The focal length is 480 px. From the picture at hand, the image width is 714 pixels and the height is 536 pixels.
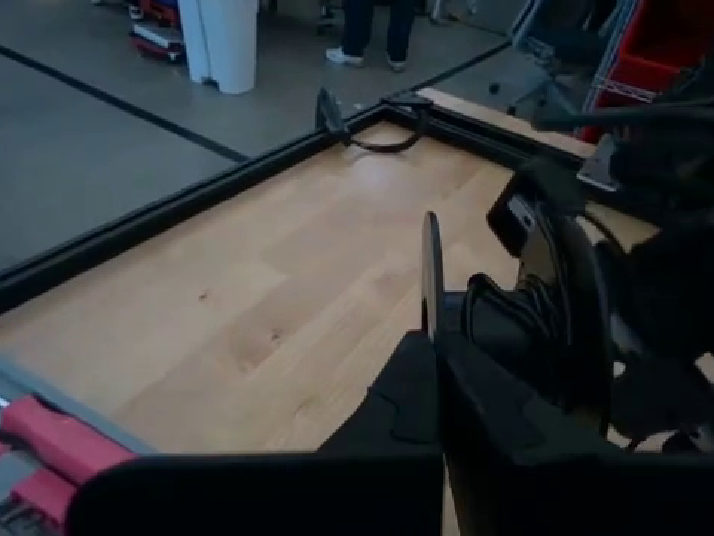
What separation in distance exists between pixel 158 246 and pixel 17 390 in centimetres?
17.1

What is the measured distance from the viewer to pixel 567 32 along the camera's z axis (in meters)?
2.66

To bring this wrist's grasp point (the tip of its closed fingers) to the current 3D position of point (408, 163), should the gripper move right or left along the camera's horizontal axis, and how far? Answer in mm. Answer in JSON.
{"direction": "right", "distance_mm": 46}

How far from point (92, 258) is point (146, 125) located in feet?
6.99

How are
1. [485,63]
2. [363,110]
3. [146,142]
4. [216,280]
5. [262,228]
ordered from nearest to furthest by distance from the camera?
[216,280], [262,228], [363,110], [146,142], [485,63]

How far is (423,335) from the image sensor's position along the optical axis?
10.4 cm

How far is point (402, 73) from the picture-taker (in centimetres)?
325.4

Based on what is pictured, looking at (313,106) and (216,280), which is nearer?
(216,280)

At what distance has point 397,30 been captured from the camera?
318.3 cm

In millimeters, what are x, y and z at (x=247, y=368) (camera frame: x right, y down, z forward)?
(-75, 70, 343)

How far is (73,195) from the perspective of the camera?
181.3 centimetres

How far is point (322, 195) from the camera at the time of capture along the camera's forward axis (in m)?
0.53

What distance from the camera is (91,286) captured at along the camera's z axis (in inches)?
15.37

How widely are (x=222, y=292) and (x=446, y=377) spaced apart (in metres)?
0.34

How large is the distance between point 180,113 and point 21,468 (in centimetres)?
242.2

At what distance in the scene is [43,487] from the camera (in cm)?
24.7

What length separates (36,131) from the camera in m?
2.14

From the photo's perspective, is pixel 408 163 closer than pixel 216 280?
No

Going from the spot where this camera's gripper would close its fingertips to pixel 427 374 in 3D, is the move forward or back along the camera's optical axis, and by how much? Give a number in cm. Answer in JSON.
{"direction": "back", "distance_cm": 2.7}

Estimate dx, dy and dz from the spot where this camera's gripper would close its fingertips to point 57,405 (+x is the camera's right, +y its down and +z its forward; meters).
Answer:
(-0.185, 0.056, 0.170)

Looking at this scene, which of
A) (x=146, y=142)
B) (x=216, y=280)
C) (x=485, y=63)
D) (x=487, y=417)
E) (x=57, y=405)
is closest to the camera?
(x=487, y=417)

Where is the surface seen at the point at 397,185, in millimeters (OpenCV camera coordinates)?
(49, -96, 559)

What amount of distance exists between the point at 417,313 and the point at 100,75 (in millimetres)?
2878

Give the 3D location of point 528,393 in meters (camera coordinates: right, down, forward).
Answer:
(0.027, 0.020, 0.073)

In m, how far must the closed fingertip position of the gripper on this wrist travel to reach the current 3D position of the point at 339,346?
0.26

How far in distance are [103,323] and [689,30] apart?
1.84 metres

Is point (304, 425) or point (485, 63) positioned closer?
point (304, 425)
